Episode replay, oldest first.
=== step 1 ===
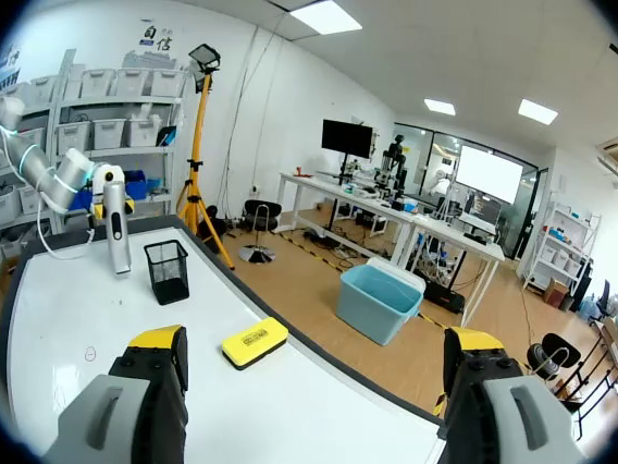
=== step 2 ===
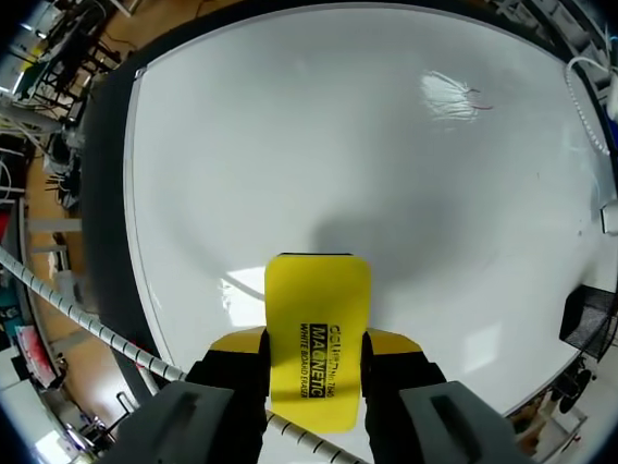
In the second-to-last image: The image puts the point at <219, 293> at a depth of 0.4 m.
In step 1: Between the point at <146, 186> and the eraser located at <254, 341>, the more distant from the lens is the point at <146, 186>.
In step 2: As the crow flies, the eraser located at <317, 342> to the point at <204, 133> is 0.2 m.
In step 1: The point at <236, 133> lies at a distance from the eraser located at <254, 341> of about 2.7 m.
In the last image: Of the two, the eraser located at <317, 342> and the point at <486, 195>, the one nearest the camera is the eraser located at <317, 342>.
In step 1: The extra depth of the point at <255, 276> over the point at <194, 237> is 1.2 m.
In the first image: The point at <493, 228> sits 1.5 m from the camera.
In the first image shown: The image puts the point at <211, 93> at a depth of 2.0 m.
